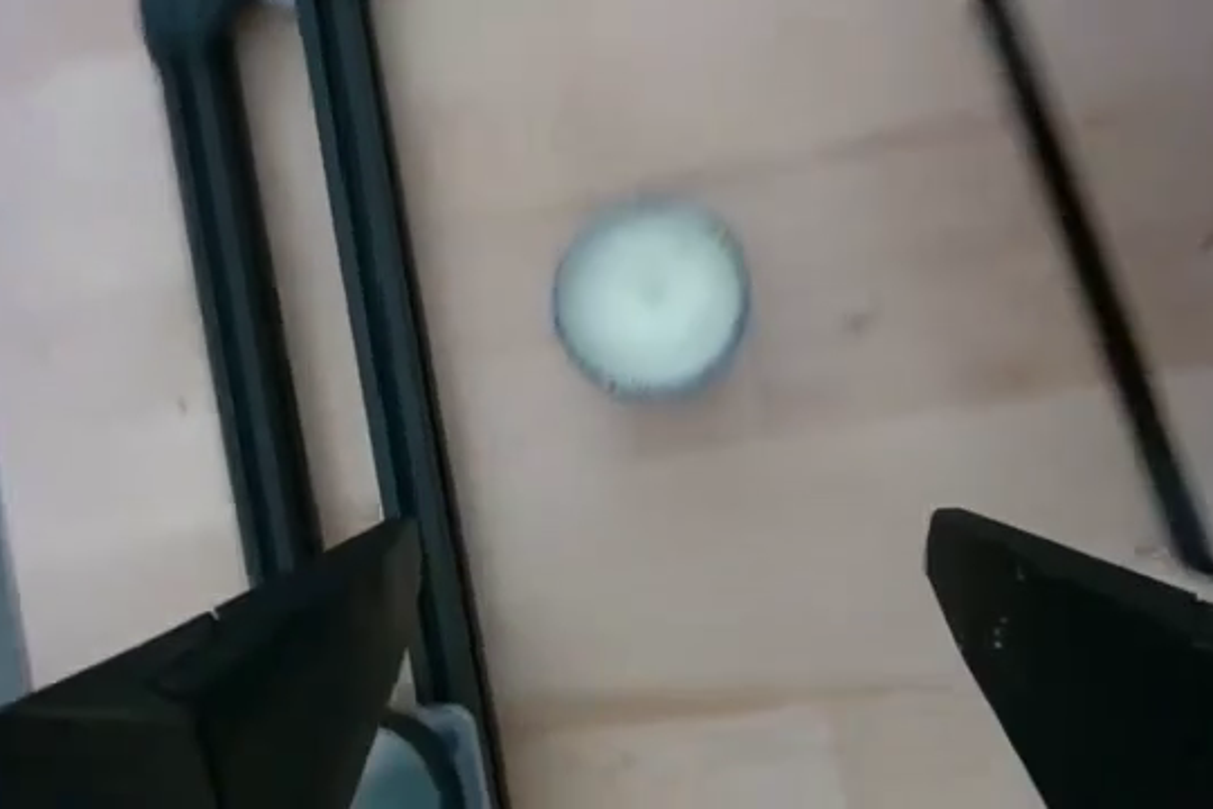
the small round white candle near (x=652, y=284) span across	5.9 cm
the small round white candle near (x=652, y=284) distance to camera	22.5 cm
